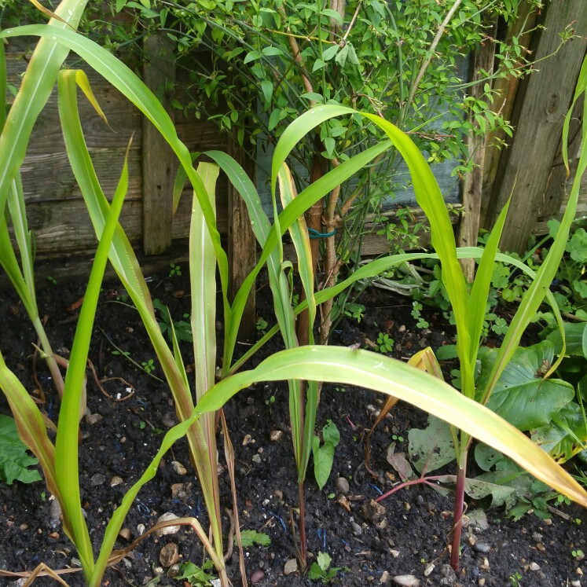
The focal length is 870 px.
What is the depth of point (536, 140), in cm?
158.3
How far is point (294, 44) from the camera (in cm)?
109.5
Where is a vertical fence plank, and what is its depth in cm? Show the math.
Location: (478, 163)
Opposite edges: (467, 279), (490, 31)
Span in pixels = √((490 − 467)² + (279 − 31)²) = 249 px
Actual span ≈ 43.4 cm
Depth = focal length × actual span / span in pixels = 870 × 43.4 / 249 = 151.6 cm
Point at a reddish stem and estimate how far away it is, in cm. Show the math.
Location: (458, 516)
Opposite edges: (454, 569), (463, 460)
Span in pixels = √((463 − 454)² + (569 − 460)²) = 109 px
Actual span ≈ 14.0 cm
Depth = focal length × actual span / span in pixels = 870 × 14.0 / 109 = 111.7 cm
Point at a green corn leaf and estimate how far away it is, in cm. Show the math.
Location: (130, 276)
Opposite edges: (59, 79), (220, 543)
Span in pixels = √((220 − 59)² + (543 − 79)²) = 491 px
Actual span ≈ 55.7 cm
Depth = focal length × actual span / span in pixels = 870 × 55.7 / 491 = 98.7 cm
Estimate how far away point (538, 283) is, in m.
1.03
